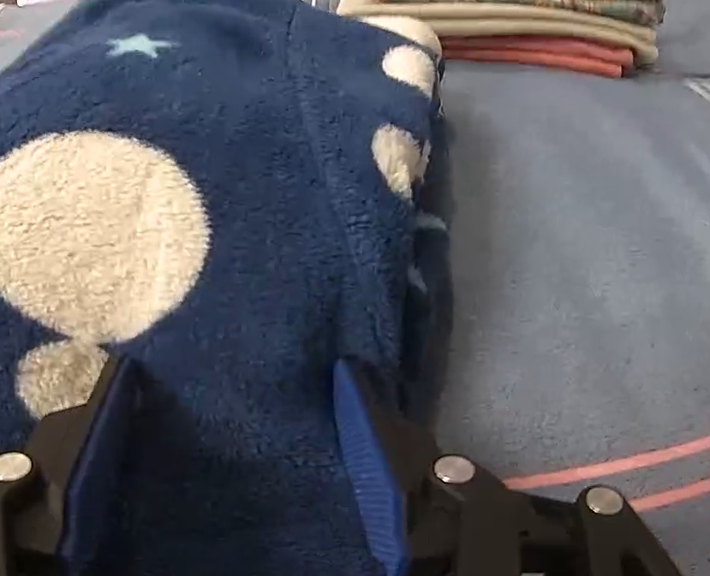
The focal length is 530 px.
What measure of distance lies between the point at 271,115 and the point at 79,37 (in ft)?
0.35

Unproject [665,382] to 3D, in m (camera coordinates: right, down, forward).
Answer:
(0.109, 0.034, 0.157)

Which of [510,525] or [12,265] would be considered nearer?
[510,525]

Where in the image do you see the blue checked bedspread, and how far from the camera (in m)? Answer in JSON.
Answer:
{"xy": [659, 276], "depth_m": 0.182}

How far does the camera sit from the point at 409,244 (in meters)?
0.14

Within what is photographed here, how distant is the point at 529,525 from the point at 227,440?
6.0cm

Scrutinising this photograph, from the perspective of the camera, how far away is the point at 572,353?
170 millimetres

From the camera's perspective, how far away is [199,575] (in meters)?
0.09

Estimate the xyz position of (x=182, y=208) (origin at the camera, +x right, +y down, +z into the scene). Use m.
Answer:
(-0.043, -0.020, 0.126)

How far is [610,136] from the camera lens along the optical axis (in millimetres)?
244

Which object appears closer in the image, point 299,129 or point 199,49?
point 299,129

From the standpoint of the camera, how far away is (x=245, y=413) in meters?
0.10

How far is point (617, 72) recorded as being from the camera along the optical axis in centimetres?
30.3

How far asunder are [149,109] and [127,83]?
1.9cm

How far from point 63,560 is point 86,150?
0.366 feet

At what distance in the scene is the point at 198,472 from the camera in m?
0.10

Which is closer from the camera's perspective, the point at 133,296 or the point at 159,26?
the point at 133,296

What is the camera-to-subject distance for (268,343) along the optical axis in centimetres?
11.2
